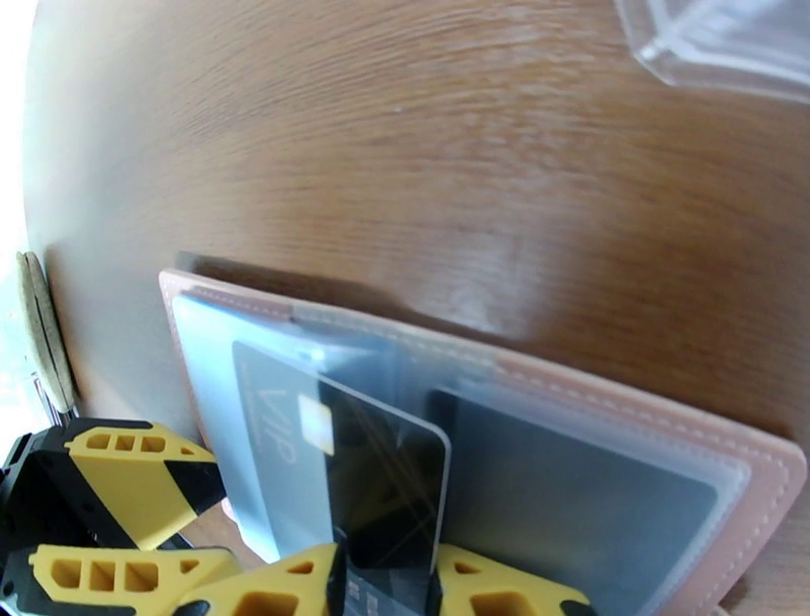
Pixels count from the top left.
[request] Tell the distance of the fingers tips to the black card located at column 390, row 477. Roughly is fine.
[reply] 3 centimetres.
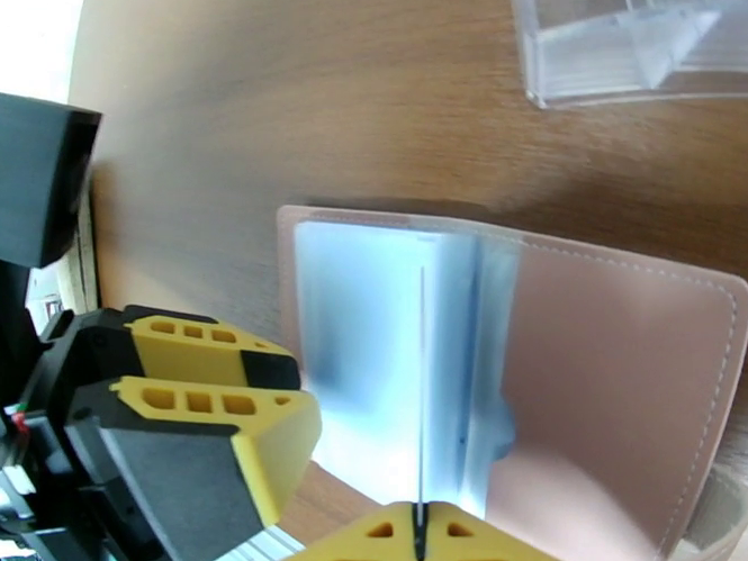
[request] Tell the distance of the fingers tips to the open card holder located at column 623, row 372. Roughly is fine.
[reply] 5 centimetres.
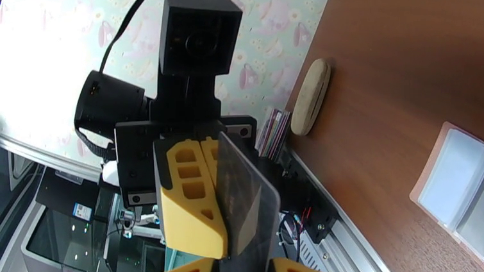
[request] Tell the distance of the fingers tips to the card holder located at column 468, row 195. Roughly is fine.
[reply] 25 centimetres.
